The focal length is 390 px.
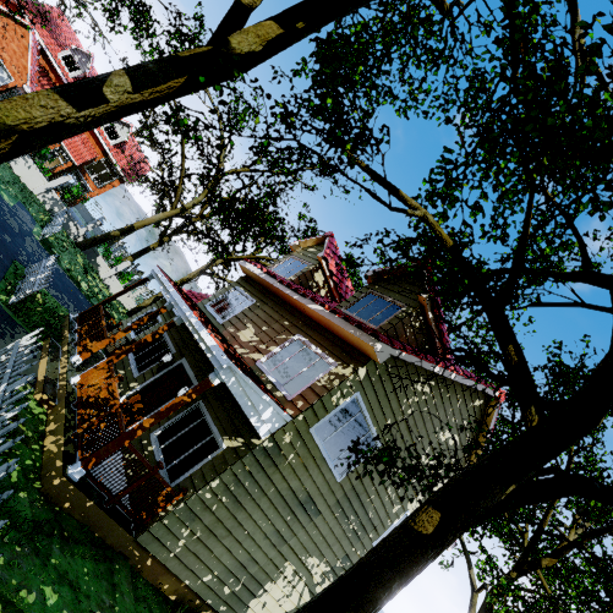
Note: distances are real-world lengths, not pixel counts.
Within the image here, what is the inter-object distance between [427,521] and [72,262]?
2180 centimetres

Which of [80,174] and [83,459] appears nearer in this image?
[83,459]

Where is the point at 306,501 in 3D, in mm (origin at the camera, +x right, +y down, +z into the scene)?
(13, 4515, 9157)

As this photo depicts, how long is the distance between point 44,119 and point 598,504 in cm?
3370

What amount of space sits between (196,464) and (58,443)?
101 inches

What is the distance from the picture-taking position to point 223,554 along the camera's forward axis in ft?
27.6

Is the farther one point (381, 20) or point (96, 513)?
point (381, 20)

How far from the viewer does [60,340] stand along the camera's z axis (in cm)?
1105

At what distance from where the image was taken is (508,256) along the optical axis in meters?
7.80

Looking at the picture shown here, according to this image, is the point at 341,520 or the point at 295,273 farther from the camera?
the point at 295,273

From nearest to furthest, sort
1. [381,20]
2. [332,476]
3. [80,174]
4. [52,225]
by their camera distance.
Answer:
[332,476] → [381,20] → [52,225] → [80,174]

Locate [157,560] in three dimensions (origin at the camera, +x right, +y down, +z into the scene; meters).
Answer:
(-2.85, 4.88, 7.65)

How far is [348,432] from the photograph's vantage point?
9.22 m

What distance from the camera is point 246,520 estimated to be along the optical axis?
843 cm

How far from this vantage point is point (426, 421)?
34.4 feet

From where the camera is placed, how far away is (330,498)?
31.3 ft

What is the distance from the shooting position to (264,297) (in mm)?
13179

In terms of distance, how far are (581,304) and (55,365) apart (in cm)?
1119

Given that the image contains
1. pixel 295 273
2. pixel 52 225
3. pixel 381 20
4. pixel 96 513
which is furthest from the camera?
pixel 52 225

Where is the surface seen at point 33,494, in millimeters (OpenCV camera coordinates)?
(-4082, 2827, 6009)

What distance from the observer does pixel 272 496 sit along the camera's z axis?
28.1 feet

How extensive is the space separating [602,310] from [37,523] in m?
9.26

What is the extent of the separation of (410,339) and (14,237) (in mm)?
14267
